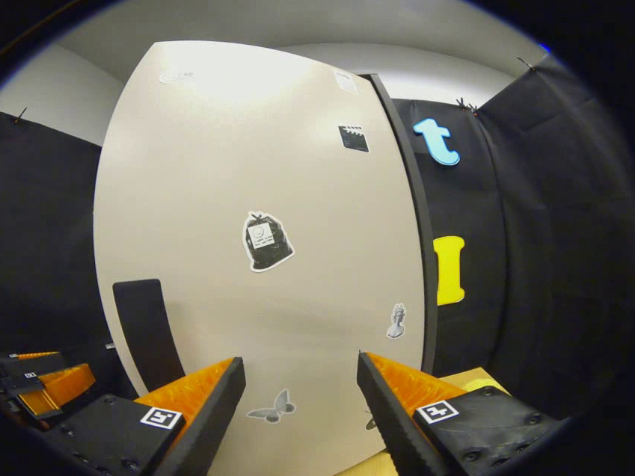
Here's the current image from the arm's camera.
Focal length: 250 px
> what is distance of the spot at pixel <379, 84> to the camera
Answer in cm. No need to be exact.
Around 33 centimetres.
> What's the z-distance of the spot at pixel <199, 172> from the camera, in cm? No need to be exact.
Around 17 centimetres.
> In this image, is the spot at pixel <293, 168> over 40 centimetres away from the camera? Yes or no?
No
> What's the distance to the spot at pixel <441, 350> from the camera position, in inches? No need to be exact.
That's 33 inches.
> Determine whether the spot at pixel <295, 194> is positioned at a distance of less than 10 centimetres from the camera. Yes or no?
No
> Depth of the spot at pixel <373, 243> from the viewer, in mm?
Around 258 millimetres.
